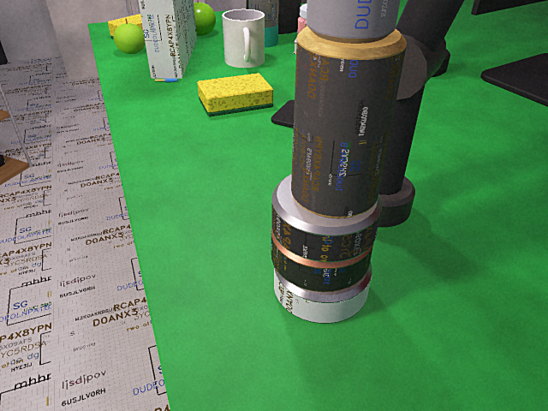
Find which of the mug seen at [244, 38] and the can seen at [342, 121] lies farther from the camera. Answer: The mug, I'd say.
Estimate the extra distance from the camera to the sponge seen at [235, 94] compared with point [401, 113]. Answer: The sponge seen at [235, 94] is 261 mm farther back.
Which object has the greater depth, point [5, 23] or point [259, 4]? Answer: Point [5, 23] is further.
Which is closest to the camera between point [437, 104] and point [232, 2]? Answer: Point [437, 104] is nearer the lens.
At what distance from the camera does point [281, 187] appear? Answer: Looks like 351 mm.
Tell me how far into the scene point [3, 71] sits, measured from the camera. Answer: That's 2653 mm.
